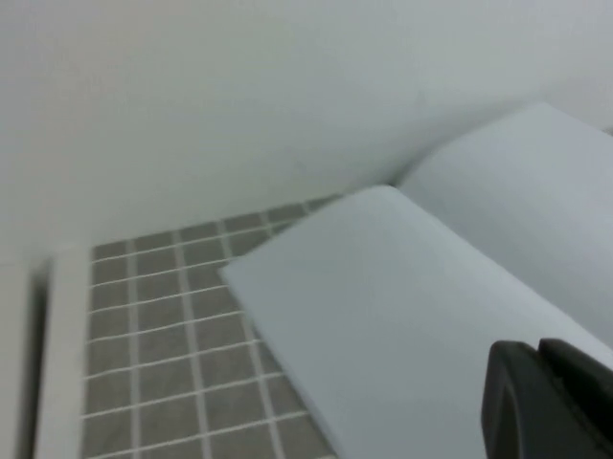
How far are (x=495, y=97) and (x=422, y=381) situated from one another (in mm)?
350

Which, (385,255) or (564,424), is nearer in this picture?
(564,424)

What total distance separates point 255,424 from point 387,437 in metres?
0.09

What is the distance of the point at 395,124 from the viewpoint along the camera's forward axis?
0.62 metres

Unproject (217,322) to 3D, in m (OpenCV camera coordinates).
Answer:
(-0.073, 0.073, 0.495)

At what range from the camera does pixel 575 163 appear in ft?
2.02

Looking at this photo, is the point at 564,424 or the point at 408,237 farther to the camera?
the point at 408,237

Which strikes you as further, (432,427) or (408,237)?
(408,237)

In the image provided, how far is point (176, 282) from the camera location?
21.23 inches

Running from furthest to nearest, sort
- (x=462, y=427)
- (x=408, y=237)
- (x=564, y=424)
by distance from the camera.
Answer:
(x=408, y=237) → (x=462, y=427) → (x=564, y=424)

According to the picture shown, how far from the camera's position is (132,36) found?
48.1cm

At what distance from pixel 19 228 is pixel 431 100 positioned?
43.2cm

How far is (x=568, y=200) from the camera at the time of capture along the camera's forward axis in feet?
1.86

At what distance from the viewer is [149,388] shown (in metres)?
0.45

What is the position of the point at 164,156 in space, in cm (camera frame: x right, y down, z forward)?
(-13.2, -7.8, 55.5)

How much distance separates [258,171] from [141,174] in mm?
116

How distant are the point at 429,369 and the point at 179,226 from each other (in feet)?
0.98

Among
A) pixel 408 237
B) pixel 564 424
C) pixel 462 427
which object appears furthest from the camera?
pixel 408 237

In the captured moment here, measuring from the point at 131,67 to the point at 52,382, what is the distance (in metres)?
0.27

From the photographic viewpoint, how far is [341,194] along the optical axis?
64.8 cm

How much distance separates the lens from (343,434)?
40.3 cm

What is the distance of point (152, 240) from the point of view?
23.38 inches

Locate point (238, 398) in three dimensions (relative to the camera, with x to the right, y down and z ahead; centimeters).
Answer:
(-4.8, 12.0, 43.2)
